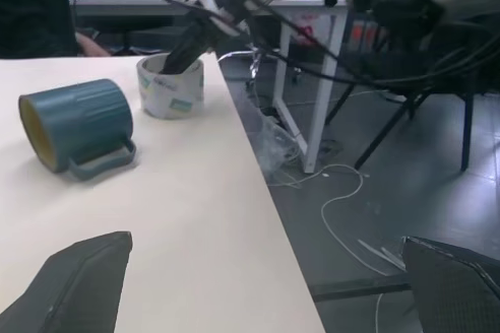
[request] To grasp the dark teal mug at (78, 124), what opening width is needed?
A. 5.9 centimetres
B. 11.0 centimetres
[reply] B
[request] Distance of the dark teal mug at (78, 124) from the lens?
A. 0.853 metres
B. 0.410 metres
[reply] B
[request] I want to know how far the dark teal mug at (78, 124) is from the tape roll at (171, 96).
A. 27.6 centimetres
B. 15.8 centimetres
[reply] B
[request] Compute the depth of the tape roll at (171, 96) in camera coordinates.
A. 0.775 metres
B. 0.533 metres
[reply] B
